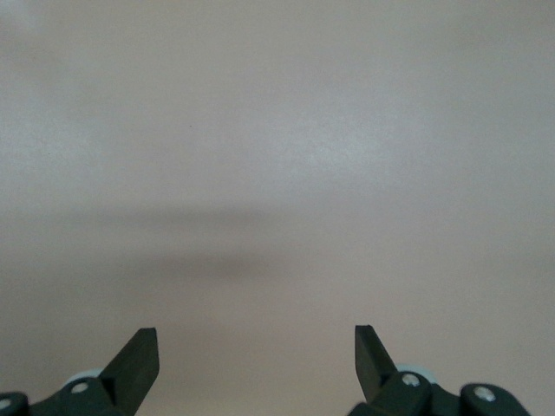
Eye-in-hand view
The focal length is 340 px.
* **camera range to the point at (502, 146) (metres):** 0.563
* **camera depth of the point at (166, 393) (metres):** 0.610
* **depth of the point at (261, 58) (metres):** 0.550
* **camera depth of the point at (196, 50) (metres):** 0.549
